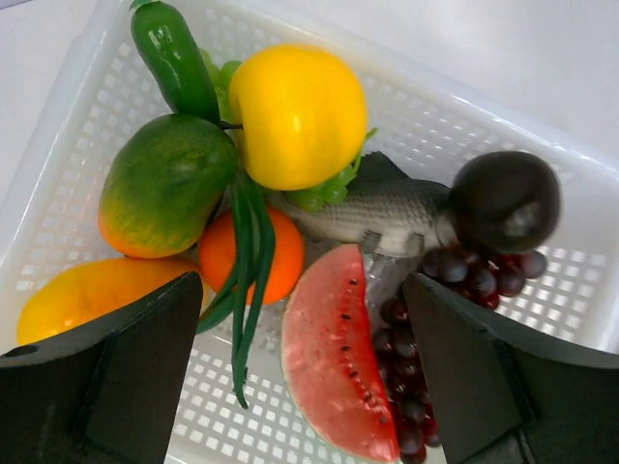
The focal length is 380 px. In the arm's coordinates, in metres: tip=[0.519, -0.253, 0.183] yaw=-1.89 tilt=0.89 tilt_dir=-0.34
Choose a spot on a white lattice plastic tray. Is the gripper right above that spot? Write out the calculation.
White lattice plastic tray: pixel (435, 123)
Going straight down, the gripper lands at: (303, 266)
Gap right in the picture ≈ 0.080 m
Gap up in the picture ≈ 0.092 m
Picture right, in the arm's axes = (cos(yaw), sin(yaw)) = (cos(-1.89), sin(-1.89)) = (-0.314, -0.949)
Picture up, in the arm's axes = (-sin(yaw), cos(yaw)) = (0.949, -0.314)
Move = gap right * picture right + gap up * picture up = 0.080 * (-0.314, -0.949) + 0.092 * (0.949, -0.314) = (0.062, -0.105) m
Target = tip + move = (0.519, -0.253) + (0.062, -0.105) = (0.581, -0.358) m
Distance to move = sqrt(0.062^2 + (-0.105)^2) = 0.122 m
Lined up (within 0.02 m)? 0.122 >= 0.02, so no
